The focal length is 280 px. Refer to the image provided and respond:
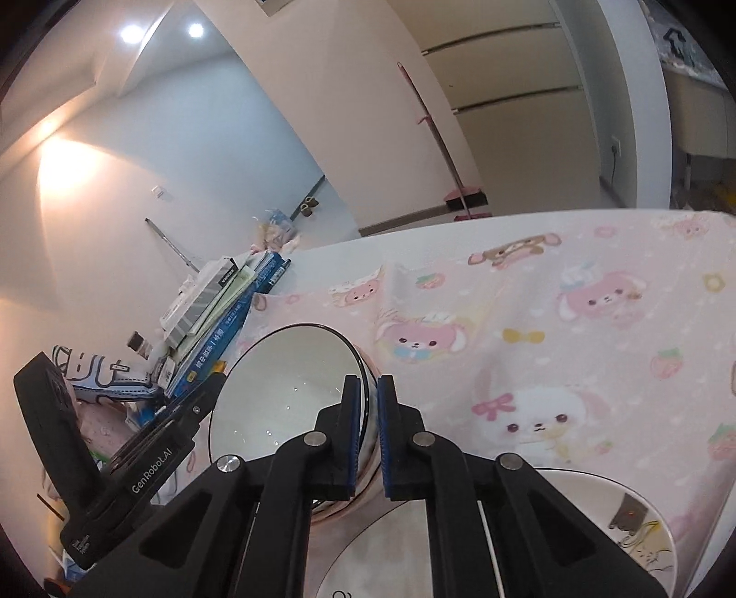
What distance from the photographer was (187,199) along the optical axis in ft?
6.412

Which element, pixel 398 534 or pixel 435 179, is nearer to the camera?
pixel 398 534

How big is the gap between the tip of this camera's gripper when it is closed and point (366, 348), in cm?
13.1

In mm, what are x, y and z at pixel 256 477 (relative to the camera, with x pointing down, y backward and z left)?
(47, -65, 31)

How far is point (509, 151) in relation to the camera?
81.5 centimetres

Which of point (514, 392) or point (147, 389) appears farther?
point (147, 389)

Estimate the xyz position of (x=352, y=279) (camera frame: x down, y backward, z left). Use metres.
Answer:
(-0.038, -0.346, 0.019)

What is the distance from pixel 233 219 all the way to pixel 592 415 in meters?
2.802

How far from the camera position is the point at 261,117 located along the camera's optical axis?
258.4 cm

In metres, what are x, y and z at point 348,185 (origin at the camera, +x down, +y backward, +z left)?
(-0.782, -1.640, 0.117)

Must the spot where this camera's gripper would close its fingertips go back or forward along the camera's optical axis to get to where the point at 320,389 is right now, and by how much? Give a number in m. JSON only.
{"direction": "forward", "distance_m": 0.030}

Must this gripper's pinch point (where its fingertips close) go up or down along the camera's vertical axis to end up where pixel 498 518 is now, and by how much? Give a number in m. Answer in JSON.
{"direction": "down", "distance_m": 0.017}

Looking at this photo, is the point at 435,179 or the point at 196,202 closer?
the point at 435,179

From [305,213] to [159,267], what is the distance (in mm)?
1711

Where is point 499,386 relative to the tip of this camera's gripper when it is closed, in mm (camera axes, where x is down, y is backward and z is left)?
(16, -45, -90)

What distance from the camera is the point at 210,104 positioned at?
2.024m

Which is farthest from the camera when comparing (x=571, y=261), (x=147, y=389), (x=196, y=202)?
(x=196, y=202)

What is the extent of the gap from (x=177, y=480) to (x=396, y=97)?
1.530 m

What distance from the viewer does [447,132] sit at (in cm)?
104.2

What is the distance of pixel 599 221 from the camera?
8.17 inches

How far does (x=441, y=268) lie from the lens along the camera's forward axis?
282mm

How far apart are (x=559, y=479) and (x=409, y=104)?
143.3 centimetres

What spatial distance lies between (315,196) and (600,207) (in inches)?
123.67

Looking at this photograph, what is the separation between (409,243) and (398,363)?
16.9cm

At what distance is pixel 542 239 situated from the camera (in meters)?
0.233

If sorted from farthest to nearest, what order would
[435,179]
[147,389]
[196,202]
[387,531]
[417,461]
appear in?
[196,202] > [435,179] > [147,389] > [387,531] > [417,461]

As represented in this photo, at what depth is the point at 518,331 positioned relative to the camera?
19.3 centimetres
